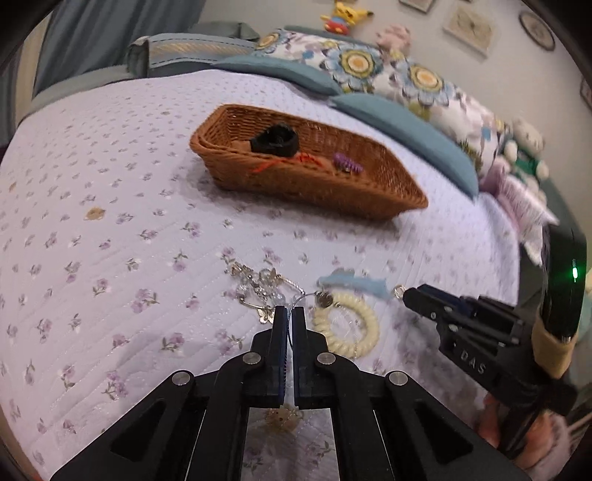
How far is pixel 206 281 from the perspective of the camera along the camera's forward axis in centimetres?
15.6

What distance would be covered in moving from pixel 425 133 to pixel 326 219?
0.681m

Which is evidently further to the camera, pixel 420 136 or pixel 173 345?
pixel 420 136

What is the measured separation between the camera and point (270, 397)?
6.4 cm

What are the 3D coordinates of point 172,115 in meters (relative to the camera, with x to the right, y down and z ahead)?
(-0.235, -0.272, 0.347)

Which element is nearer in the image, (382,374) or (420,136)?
(382,374)

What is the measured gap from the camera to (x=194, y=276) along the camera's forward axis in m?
0.154

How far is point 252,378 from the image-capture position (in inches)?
2.79

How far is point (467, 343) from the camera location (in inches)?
3.80

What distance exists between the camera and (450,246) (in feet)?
1.021

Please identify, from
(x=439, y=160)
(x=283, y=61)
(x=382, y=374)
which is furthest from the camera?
(x=283, y=61)

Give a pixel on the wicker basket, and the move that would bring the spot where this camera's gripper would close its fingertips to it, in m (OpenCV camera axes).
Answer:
[370,192], offset (0.081, -0.098, 0.088)

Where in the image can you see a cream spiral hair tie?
(348, 325)

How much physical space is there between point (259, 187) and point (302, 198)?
0.051 metres

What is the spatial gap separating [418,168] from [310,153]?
0.418 m

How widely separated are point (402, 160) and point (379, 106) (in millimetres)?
286

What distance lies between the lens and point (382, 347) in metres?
0.158

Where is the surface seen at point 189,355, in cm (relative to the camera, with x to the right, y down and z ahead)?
(-6.1, 6.0, 11.7)

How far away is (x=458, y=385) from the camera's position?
0.143 meters
